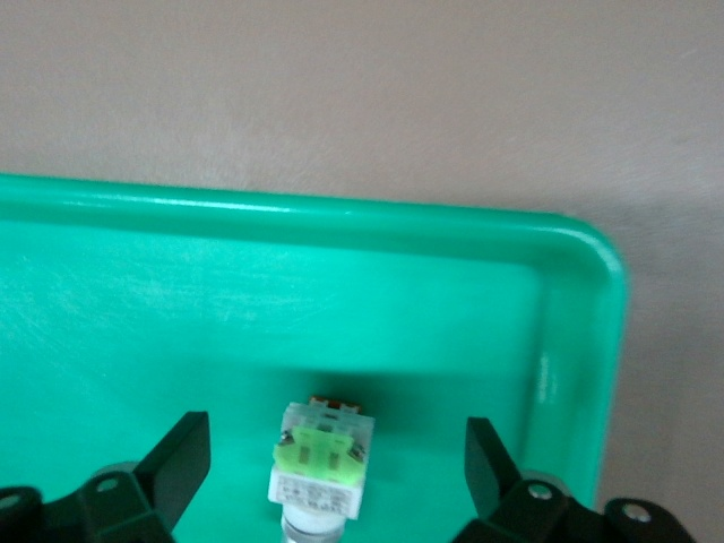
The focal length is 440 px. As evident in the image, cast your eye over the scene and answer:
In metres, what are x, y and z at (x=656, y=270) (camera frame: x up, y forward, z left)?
(0.002, 0.180, -0.120)

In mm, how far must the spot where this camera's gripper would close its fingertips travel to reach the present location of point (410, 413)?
43

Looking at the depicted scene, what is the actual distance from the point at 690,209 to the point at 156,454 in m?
0.211

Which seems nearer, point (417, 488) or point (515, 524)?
point (515, 524)

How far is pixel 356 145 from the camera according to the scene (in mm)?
181

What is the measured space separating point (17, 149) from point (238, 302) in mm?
118

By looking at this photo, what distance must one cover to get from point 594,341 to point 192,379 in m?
0.170

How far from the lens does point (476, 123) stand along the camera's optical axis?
0.578ft

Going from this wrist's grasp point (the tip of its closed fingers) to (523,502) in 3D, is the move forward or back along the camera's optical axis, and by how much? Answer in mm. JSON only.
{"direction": "back", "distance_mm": 63}

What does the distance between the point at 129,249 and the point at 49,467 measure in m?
0.118

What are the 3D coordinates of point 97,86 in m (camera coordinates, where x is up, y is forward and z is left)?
(0.081, 0.184, 0.114)

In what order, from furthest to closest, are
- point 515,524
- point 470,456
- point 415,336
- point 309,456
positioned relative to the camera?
point 415,336 → point 309,456 → point 470,456 → point 515,524

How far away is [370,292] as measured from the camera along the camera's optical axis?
7.37 inches

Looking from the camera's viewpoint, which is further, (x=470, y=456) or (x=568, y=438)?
(x=568, y=438)

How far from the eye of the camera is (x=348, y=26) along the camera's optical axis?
174mm

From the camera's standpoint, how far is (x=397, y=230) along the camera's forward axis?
0.528 feet

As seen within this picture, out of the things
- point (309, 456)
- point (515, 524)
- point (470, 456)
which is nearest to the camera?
point (515, 524)

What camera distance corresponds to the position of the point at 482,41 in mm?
171

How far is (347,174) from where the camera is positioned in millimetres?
183

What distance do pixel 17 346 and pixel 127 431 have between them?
64mm

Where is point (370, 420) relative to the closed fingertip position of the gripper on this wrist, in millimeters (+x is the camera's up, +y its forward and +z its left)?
(3, 17, -12)

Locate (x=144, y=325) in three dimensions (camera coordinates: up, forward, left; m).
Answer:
(-0.022, 0.197, 0.100)

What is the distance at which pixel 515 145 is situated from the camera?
176 mm

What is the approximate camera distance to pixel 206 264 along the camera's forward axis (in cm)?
19.0

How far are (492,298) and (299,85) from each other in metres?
0.119

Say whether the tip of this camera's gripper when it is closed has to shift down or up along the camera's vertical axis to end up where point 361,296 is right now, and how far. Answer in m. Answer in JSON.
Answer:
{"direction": "up", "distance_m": 0.053}
